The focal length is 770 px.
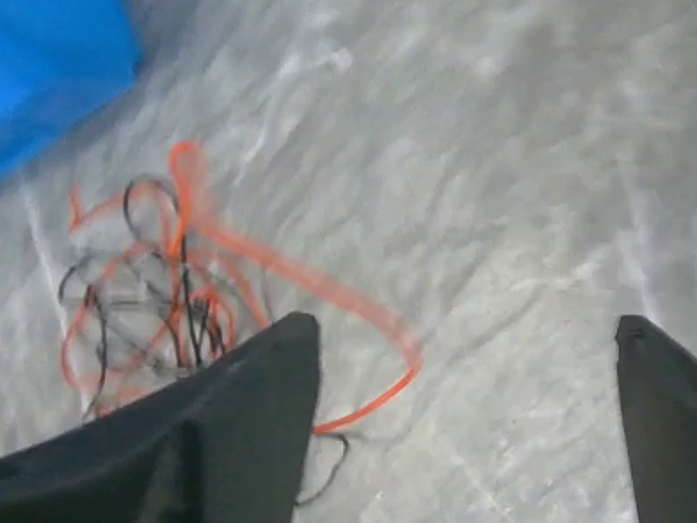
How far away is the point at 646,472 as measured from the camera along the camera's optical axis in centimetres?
11.0

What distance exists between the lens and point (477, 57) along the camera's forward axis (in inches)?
9.29

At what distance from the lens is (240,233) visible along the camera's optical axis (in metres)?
0.288

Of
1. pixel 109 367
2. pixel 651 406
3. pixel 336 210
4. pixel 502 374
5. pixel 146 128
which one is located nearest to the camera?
pixel 651 406

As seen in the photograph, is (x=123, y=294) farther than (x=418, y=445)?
Yes

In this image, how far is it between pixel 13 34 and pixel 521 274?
165 millimetres

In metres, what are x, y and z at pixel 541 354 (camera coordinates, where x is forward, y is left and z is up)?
(0.235, -0.060, -0.029)

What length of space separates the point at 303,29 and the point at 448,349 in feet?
0.390

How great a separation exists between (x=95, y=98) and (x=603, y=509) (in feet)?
0.695

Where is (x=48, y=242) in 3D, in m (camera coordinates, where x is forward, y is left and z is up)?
(0.337, 0.118, 0.008)

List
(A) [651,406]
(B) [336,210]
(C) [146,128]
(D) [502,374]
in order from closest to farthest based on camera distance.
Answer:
(A) [651,406]
(D) [502,374]
(B) [336,210]
(C) [146,128]

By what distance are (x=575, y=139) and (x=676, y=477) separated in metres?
0.149

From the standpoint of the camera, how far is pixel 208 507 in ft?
0.314

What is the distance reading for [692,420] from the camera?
0.277 feet

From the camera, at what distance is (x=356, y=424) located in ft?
0.893

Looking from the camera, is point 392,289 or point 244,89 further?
point 244,89

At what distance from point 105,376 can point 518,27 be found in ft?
0.694

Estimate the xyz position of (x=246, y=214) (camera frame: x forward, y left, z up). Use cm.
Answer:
(28.6, 3.5, 1.7)

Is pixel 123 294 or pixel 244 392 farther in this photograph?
pixel 123 294

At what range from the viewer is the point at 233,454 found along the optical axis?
0.104m

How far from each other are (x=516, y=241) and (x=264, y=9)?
121 millimetres

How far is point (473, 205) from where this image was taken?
0.792ft

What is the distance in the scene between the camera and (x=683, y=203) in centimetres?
20.8
